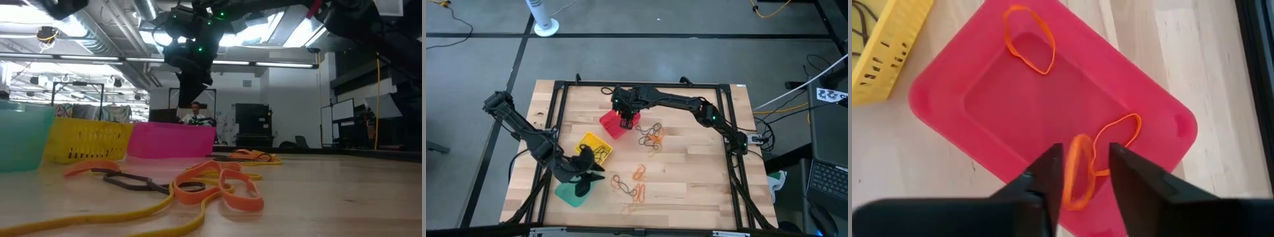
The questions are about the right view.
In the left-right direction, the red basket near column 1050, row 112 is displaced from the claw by 2.3 centimetres to the left.
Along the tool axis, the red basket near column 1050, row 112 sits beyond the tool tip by 11.0 centimetres.
